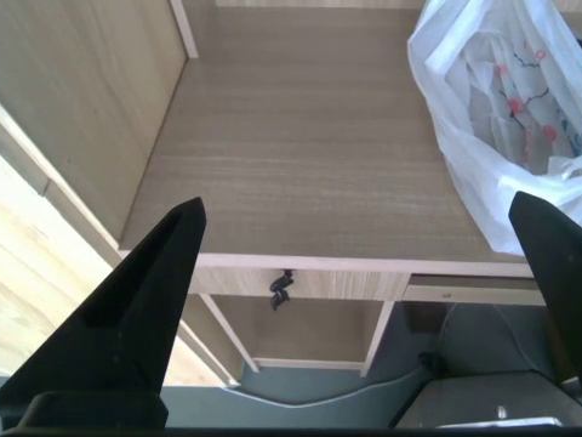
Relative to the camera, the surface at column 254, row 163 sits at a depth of 18 inches.
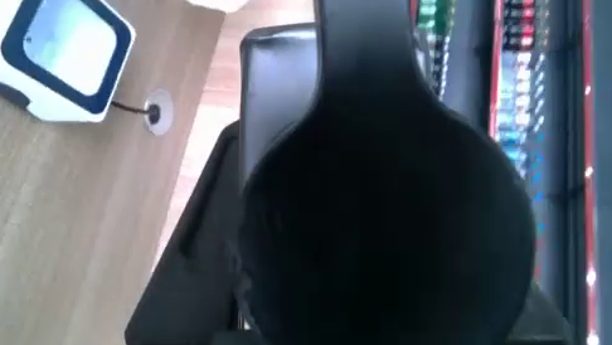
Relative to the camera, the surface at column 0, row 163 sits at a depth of 12 inches.
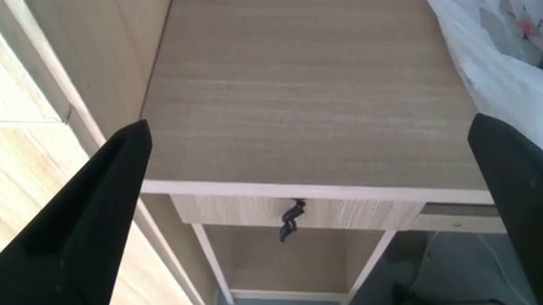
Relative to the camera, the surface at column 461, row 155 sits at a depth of 16 inches.
